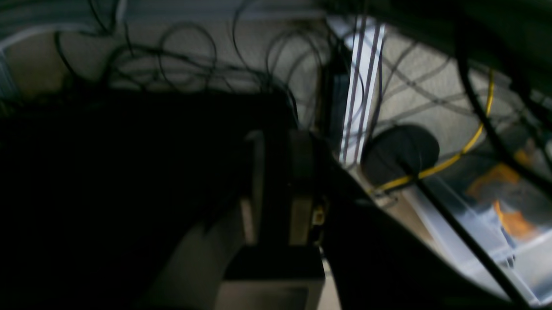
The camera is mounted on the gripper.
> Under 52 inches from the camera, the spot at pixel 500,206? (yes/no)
yes
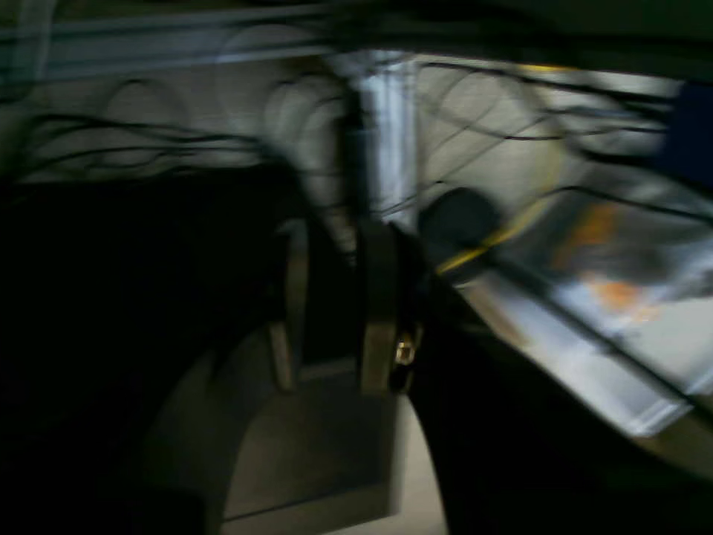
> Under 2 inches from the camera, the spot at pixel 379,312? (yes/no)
no
